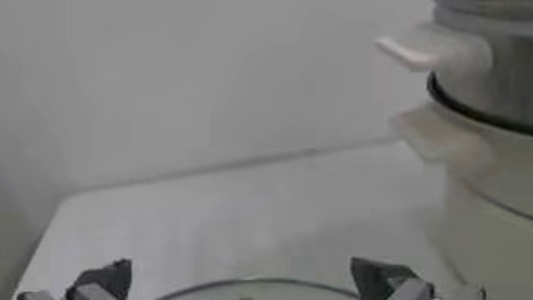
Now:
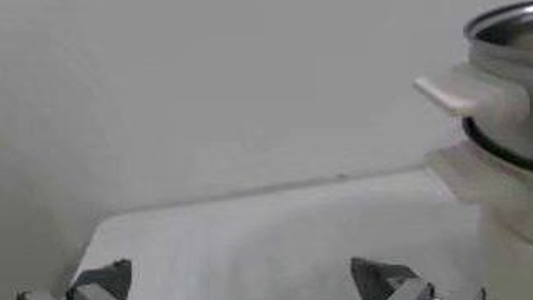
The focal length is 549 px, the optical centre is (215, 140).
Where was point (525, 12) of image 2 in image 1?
out of view
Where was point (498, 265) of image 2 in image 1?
[463, 228]
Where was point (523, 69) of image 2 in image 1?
[486, 20]
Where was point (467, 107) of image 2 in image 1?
[429, 62]
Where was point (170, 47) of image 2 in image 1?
[132, 19]
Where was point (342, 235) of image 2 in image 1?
[308, 208]
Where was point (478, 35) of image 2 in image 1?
out of view
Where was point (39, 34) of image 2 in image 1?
out of view
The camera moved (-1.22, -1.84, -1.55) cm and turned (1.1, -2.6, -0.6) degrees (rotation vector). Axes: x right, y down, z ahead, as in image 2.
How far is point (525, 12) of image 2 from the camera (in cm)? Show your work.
Match in image 1: out of view, so can't triangulate
Depth ≈ 45.7 cm
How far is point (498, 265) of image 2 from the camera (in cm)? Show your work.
Match in image 1: (463, 228)
Lens distortion: small
Corrected for the turn = (463, 228) rotated by (-1.1, 2.6, 0.6) degrees = (494, 244)
Shift in y = 244 - 265 = -21 px
Pixels from centre = 244 - 140 = 104 px
Depth = (focal length · move down - pixels from centre · move ahead) / shift = (549 · (-1.84) - 104 · (-1.55)) / (-21) = (-1010.16 - (-161.2)) / (-21) = -848.96 / (-21) = 40.4 cm
